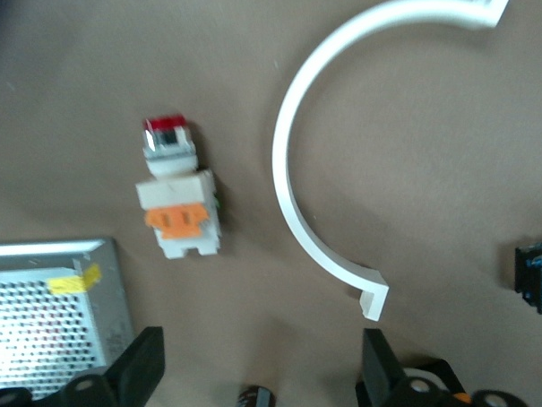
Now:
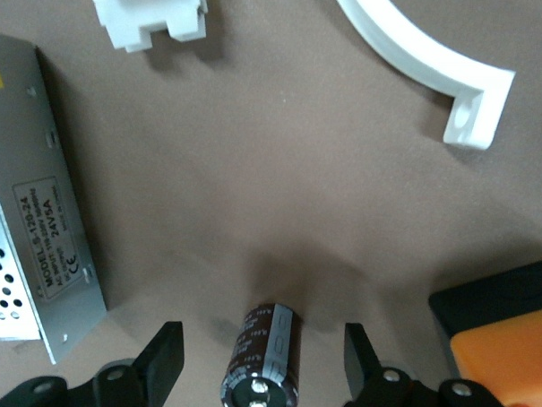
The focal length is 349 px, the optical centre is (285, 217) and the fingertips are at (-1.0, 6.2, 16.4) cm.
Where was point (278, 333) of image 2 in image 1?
out of view
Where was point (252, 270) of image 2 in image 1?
[244, 363]
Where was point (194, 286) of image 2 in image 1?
[207, 374]
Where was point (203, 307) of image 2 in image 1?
[213, 387]
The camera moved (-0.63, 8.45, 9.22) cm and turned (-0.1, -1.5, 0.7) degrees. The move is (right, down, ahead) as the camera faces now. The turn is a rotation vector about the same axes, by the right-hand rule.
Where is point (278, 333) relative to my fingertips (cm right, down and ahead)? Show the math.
In image 1: out of view, so can't triangulate
Depth: about 14.5 cm
Right of the camera = (x - centre x) * depth / focal length = (278 - 285) * 14.5 / 349 = -0.3 cm
Down from the camera = (y - centre y) * depth / focal length = (333 - 217) * 14.5 / 349 = 4.8 cm
Offset = (right, down, depth) - fingertips = (-0.3, 4.8, 14.5) - (-1.0, 6.2, 16.4) = (0.7, -1.4, -1.9) cm
Is that point where the fingertips would close? maybe
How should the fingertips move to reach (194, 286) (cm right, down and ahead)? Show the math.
In image 1: (207, 374)
Lens distortion: small
Without the rotation = (207, 374) rotated by (0.1, 1.5, -0.7) degrees = (218, 373)
Shift in y = 373 - 286 = 87 px
Pixels from centre = 373 - 217 = 156 px
Depth = (focal length * move down - pixels from centre * move ahead) / shift = (349 * 8.45 - 156 * 9.22) / 87 = (2949.05 - 1438.32) / 87 = 1510.73 / 87 = 17.4 cm
Right of the camera = (x - centre x) * depth / focal length = (194 - 285) * 17.4 / 349 = -4.5 cm
Down from the camera = (y - centre y) * depth / focal length = (286 - 217) * 17.4 / 349 = 3.4 cm
Offset = (right, down, depth) - fingertips = (-4.5, 3.4, 17.4) - (-1.0, 6.2, 16.4) = (-3.5, -2.8, 1.0) cm
Is that point where the fingertips would close? no
